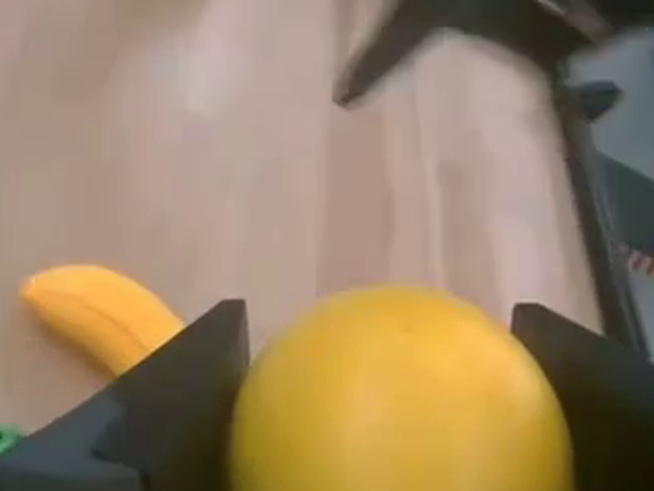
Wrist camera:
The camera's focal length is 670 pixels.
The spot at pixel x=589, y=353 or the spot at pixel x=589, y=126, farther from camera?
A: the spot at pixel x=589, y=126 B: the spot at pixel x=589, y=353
A
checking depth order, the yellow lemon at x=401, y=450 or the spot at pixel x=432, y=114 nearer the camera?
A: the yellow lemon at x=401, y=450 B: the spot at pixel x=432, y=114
A
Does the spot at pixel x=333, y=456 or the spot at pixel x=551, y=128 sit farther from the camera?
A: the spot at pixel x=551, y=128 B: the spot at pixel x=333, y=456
A
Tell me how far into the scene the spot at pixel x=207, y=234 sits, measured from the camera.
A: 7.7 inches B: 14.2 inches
B
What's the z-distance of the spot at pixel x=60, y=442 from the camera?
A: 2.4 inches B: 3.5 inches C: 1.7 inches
A
